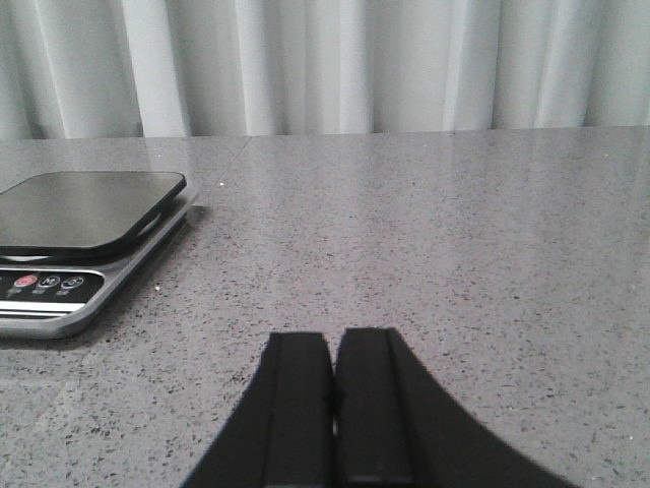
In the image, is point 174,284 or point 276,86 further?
point 276,86

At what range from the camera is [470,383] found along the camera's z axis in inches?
9.37

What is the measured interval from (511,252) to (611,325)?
92mm

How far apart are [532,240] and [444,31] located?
385 millimetres

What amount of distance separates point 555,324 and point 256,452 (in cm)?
24.9

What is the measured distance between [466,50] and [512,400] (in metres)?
0.525

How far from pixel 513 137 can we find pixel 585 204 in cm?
22.3

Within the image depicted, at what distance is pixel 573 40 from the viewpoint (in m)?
0.626

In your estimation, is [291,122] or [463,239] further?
[291,122]

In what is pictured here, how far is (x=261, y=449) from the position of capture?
71 mm

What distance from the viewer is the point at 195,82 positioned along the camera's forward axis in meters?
0.689

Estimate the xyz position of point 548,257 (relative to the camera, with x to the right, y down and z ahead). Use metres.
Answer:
(0.157, 0.018, 0.347)

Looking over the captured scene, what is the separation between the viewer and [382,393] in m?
0.086

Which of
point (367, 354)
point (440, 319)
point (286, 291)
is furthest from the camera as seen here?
point (286, 291)

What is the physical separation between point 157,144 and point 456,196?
405 mm

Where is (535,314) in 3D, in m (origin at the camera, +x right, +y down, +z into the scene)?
(0.122, 0.047, 0.287)

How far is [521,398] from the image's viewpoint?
0.750 ft

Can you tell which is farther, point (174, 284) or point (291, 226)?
point (291, 226)

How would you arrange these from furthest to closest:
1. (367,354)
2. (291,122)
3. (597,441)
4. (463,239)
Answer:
(291,122), (463,239), (597,441), (367,354)

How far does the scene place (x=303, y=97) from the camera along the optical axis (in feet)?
2.299

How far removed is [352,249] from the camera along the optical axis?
37.0cm

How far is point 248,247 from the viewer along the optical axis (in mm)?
378

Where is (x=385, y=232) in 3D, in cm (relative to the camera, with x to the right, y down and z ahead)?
(5.0, 0.0, 39.4)
